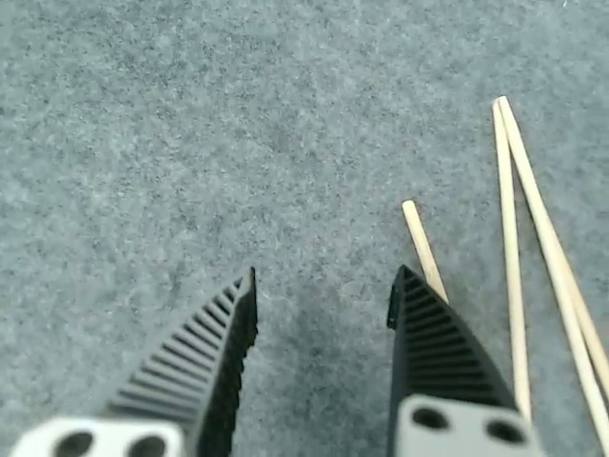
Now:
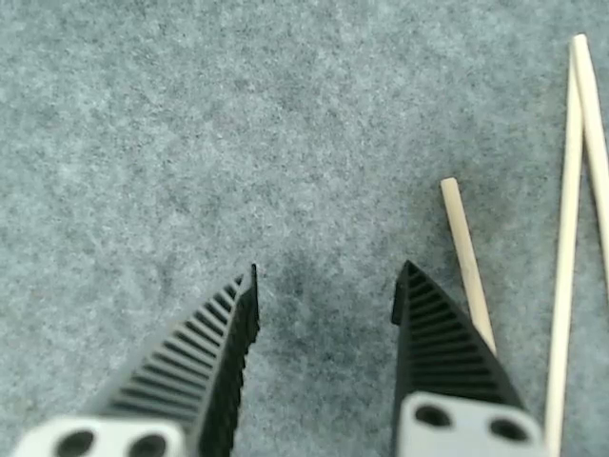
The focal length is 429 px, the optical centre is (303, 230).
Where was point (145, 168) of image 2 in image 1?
[161, 195]
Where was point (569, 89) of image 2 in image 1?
[497, 137]
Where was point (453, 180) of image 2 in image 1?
[411, 202]
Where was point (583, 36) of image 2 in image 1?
[504, 97]
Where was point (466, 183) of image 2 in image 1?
[423, 206]
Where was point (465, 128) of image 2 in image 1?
[418, 164]
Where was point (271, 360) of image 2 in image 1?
[266, 355]
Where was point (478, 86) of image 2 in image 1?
[425, 134]
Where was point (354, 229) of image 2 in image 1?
[334, 243]
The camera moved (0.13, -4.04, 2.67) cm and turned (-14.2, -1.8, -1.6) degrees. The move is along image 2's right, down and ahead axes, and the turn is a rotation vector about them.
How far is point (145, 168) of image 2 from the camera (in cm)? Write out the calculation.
In image 1: (161, 195)
Lens distortion: small
Without the rotation = (161, 195) rotated by (14.2, 1.8, 1.6) degrees = (171, 80)
Shift in y = 80 − 168 = -88 px
Pixels from centre = 80 − 230 = -150 px
Depth = (focal length × move down − pixels from centre × move ahead) / shift = (429 × (-4.04) − (-150) × 2.67) / (-88) = (-1733.16 − (-400.5)) / (-88) = -1332.66 / (-88) = 15.1 cm
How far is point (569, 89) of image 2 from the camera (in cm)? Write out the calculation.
In image 1: (497, 137)
Lens distortion: small
Without the rotation = (497, 137) rotated by (14.2, 1.8, 1.6) degrees = (536, 21)
Shift in y = 21 − 89 = -68 px
Pixels from centre = 21 − 230 = -209 px
Depth = (focal length × move down − pixels from centre × move ahead) / shift = (429 × (-4.04) − (-209) × 2.67) / (-68) = (-1733.16 − (-558.03)) / (-68) = -1175.13 / (-68) = 17.3 cm
